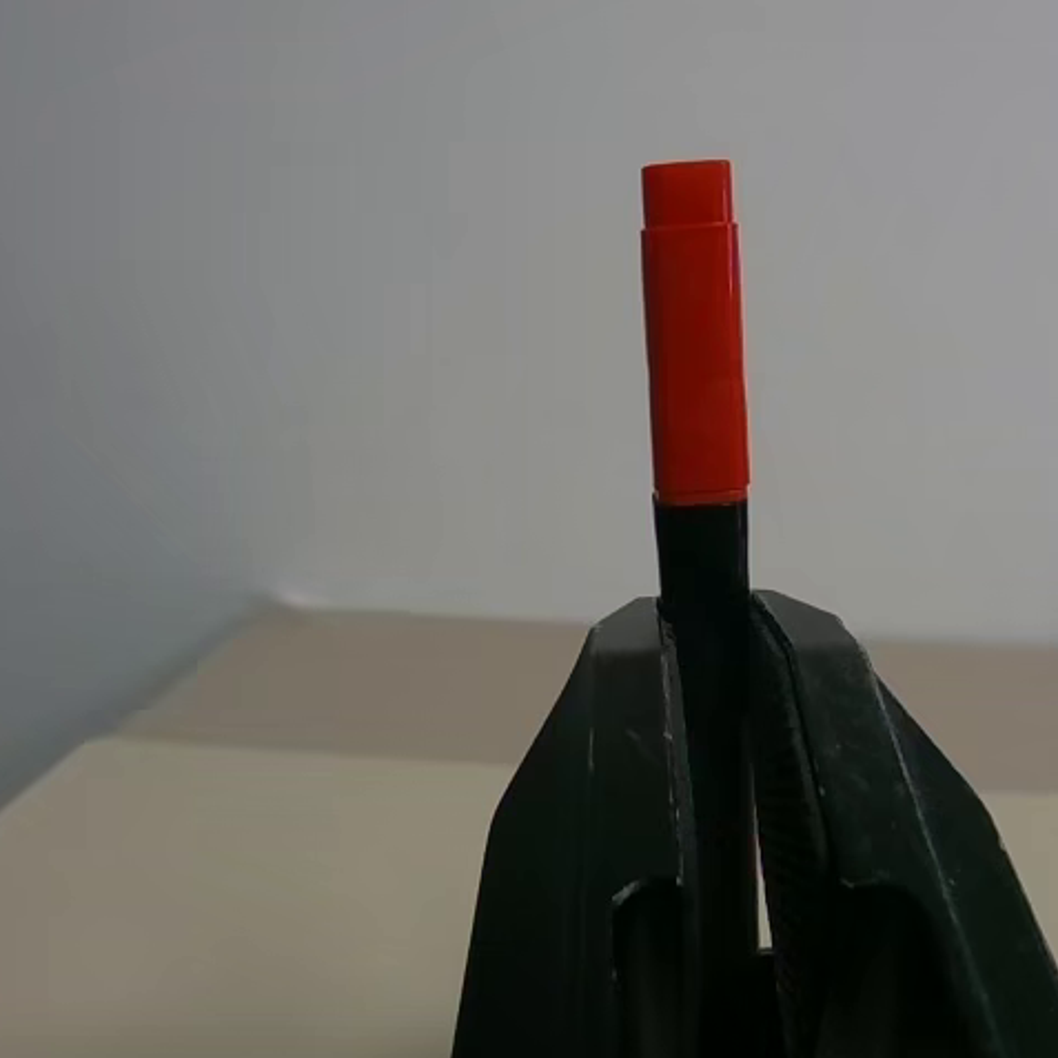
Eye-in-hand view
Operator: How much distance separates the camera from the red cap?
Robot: Approx. 0.092 m.
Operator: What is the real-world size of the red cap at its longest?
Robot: Approx. 0.036 m.
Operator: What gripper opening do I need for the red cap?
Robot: Approx. 0.011 m.
